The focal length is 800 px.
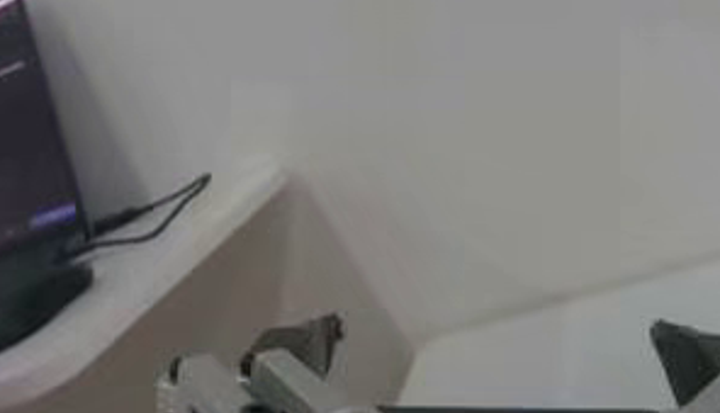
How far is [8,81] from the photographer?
2.647 feet

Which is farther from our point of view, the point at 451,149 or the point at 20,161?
the point at 20,161

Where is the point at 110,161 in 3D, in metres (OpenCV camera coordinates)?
(-0.245, -0.047, 0.839)

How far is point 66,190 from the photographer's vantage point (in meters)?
0.800

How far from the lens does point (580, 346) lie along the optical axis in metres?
0.652

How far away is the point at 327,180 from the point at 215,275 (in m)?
0.142

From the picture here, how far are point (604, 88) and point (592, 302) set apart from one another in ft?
0.632

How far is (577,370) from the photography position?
0.626 m

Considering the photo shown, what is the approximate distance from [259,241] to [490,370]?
0.836 ft

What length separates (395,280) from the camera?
0.784 m

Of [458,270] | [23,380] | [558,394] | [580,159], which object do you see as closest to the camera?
[23,380]

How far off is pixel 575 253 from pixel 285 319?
0.980 ft

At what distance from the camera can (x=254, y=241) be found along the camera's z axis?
2.603 feet

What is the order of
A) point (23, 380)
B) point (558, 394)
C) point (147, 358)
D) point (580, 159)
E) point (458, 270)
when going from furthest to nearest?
1. point (147, 358)
2. point (458, 270)
3. point (580, 159)
4. point (558, 394)
5. point (23, 380)

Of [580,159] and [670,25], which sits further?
[580,159]

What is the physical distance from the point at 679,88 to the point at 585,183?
11.7 cm

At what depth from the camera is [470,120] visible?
708 millimetres

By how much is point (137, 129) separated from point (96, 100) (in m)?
0.050

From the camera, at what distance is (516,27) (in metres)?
0.667

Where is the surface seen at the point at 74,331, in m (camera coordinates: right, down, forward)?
(-0.171, 0.075, 0.524)

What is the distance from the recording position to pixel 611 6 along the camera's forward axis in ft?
2.086

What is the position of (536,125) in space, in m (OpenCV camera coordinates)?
(0.156, -0.072, 0.690)
